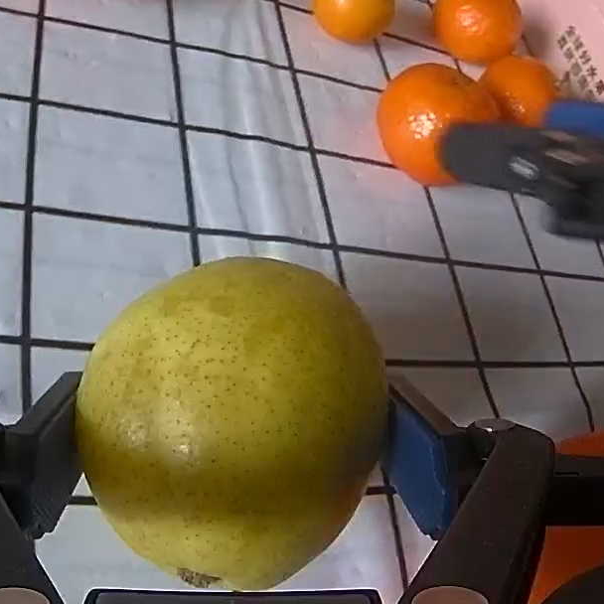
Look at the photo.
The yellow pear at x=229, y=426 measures 5 centimetres across.
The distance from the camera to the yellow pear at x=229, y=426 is 11 centimetres.
